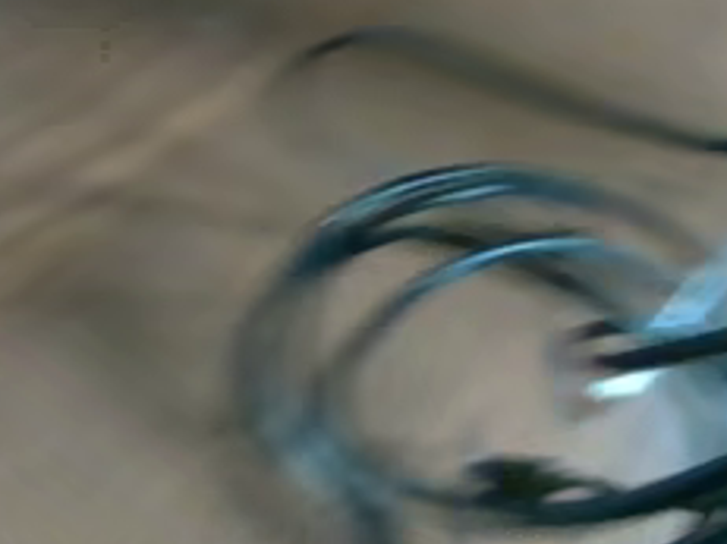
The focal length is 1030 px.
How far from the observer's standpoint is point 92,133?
458 millimetres

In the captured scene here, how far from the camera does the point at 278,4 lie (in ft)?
1.836

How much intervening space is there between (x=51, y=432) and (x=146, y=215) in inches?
4.48

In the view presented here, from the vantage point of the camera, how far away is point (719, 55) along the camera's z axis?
0.728m

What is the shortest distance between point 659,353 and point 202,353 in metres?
0.250

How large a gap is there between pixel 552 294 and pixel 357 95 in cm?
14.4

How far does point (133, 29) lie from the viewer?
502mm

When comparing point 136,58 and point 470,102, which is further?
point 470,102

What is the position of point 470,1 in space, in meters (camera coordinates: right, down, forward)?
(0.062, -0.163, 0.637)

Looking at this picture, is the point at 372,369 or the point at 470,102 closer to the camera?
the point at 372,369

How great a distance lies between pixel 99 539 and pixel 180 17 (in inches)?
10.92

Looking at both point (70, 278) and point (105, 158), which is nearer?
point (70, 278)

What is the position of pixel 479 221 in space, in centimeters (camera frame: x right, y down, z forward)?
(5.7, -2.6, 54.3)

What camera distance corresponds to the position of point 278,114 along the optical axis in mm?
516

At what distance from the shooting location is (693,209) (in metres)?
0.629

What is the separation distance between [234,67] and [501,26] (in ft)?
0.639

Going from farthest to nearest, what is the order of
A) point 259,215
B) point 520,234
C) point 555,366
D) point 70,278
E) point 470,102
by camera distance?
1. point 470,102
2. point 520,234
3. point 555,366
4. point 259,215
5. point 70,278

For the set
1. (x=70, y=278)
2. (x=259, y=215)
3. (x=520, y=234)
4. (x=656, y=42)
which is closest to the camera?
(x=70, y=278)

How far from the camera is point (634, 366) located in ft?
1.772

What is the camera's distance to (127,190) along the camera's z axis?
451mm

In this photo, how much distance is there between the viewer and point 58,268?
41.4 centimetres

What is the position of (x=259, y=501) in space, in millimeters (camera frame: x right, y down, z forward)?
(-42, 91, 404)

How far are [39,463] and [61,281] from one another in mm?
81
